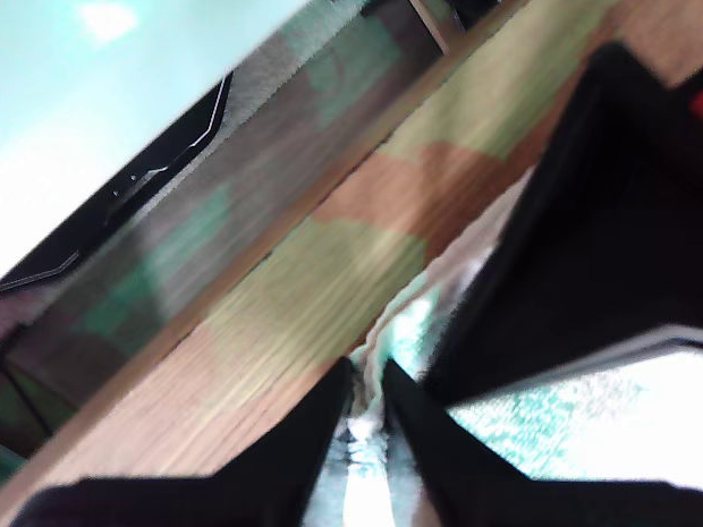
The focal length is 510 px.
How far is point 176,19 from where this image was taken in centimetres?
10.7

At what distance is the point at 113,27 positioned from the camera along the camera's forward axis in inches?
4.04

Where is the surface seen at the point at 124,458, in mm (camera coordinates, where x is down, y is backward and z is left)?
(43, -114, 50)

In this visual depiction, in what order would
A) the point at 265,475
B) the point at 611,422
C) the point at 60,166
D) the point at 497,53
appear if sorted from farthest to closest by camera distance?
1. the point at 611,422
2. the point at 497,53
3. the point at 60,166
4. the point at 265,475

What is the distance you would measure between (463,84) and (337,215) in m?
0.049

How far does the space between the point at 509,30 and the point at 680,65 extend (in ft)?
0.236

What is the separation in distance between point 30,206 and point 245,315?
0.049m

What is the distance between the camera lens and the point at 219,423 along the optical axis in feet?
0.402

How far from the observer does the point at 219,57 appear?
0.373 feet

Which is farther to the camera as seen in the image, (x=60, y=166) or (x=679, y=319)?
(x=60, y=166)

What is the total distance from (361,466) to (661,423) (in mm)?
115

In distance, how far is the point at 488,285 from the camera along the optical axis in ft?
0.368

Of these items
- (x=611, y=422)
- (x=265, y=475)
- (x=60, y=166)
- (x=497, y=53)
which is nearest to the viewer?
(x=265, y=475)

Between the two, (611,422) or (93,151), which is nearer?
(93,151)

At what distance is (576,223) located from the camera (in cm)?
9.8

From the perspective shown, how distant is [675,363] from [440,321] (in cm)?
9.5

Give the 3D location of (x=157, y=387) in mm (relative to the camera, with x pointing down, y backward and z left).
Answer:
(28, -115, 43)

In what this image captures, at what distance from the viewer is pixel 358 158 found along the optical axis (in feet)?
0.417

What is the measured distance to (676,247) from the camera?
0.275 feet

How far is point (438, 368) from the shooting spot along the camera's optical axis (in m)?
0.120

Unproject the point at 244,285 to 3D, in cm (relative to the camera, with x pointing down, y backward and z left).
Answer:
(0.5, -12.0, 2.5)

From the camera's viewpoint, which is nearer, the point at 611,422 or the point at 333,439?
the point at 333,439
